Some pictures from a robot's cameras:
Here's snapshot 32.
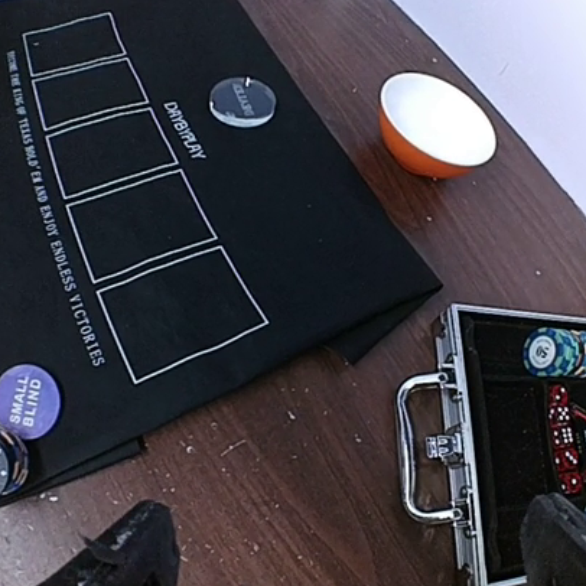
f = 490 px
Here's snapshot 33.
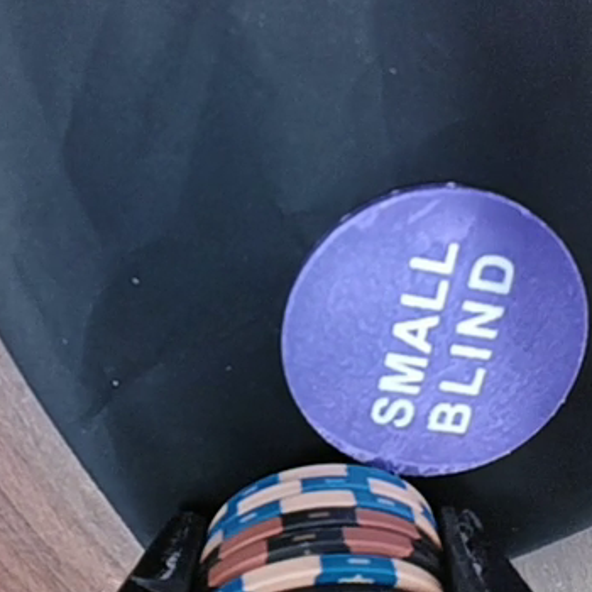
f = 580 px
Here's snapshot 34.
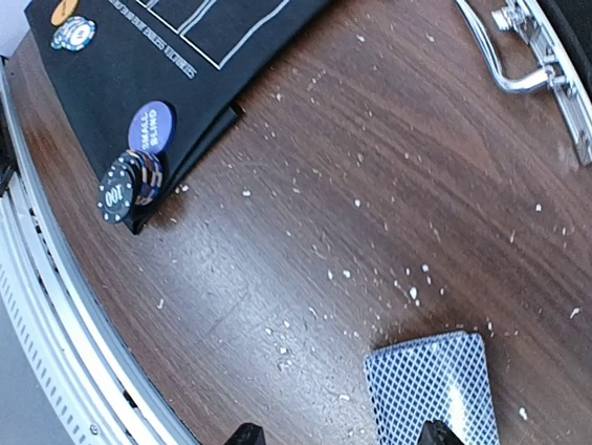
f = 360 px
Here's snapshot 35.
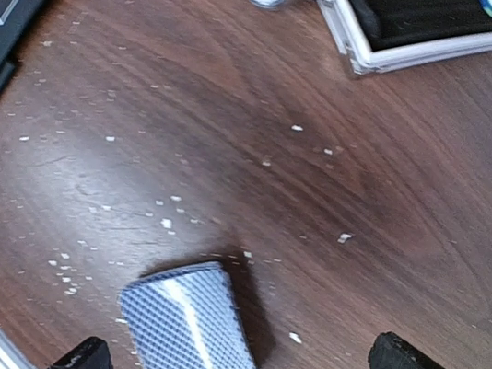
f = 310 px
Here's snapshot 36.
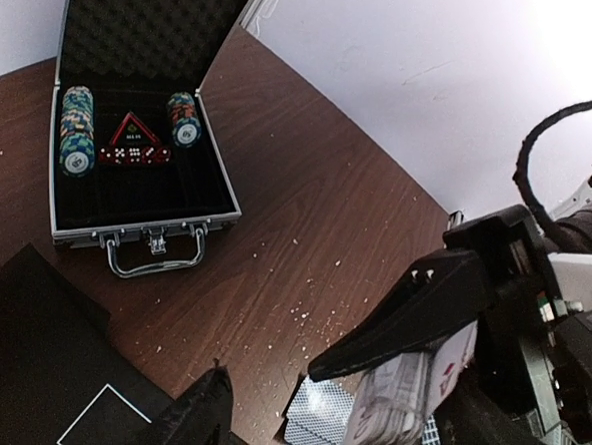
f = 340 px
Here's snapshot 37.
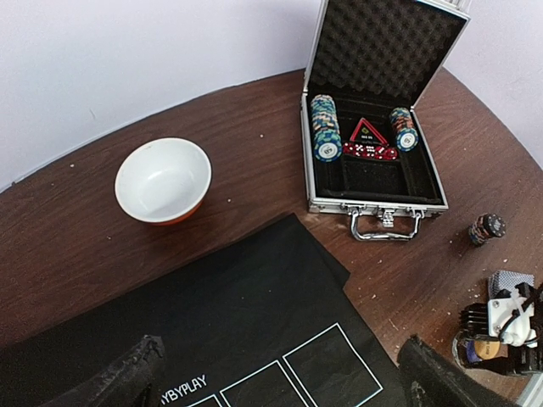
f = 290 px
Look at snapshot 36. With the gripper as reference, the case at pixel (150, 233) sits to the left.
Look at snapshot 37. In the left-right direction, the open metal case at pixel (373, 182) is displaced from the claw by 13 centimeters right.
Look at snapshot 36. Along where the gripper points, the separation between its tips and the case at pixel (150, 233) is 19 centimeters.
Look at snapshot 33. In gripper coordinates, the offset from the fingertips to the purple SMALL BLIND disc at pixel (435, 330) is 2 centimeters right, 4 centimeters up and 0 centimeters forward.
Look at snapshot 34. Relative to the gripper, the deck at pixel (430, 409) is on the right.
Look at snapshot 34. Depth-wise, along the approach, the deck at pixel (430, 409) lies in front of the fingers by 6 centimeters.
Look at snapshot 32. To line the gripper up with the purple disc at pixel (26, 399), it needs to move 19 centimeters left.
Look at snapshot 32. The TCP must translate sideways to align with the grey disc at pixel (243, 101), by 9 centimeters left.
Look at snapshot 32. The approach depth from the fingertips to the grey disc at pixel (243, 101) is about 38 centimeters.
